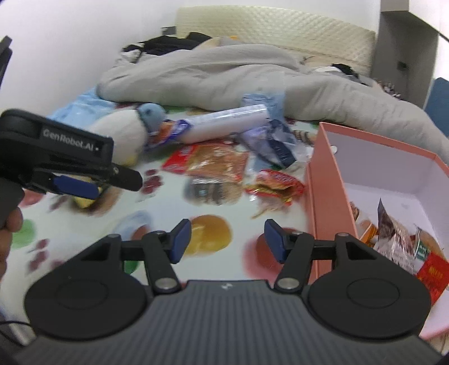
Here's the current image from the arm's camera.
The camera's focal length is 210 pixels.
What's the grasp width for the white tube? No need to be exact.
About 6 centimeters
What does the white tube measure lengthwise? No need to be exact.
About 19 centimeters
